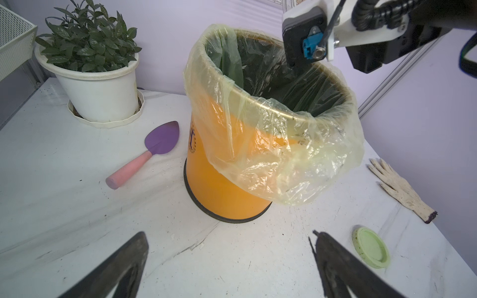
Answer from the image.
For alignment with the purple trowel, the direction of travel is left.
The straight-line distance between the gripper tips and the pink handle is 0.311 m.
For the fingertips to be even with the purple trowel, the arm must advance 0.321 m.
